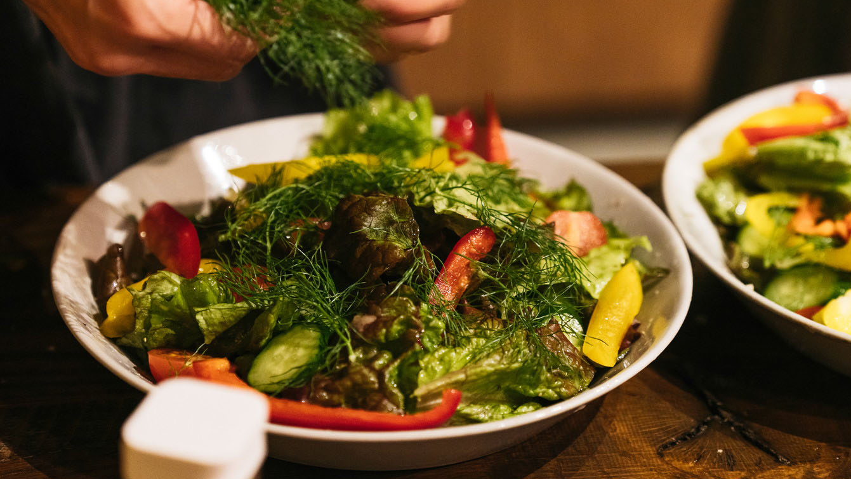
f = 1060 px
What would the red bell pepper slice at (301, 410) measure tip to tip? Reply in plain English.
close to 104 mm
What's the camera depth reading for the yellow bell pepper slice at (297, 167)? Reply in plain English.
It's 491 mm away.
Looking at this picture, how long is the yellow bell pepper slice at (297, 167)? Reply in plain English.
close to 70 mm
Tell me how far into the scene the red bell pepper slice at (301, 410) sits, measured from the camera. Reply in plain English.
Approximately 370 mm.
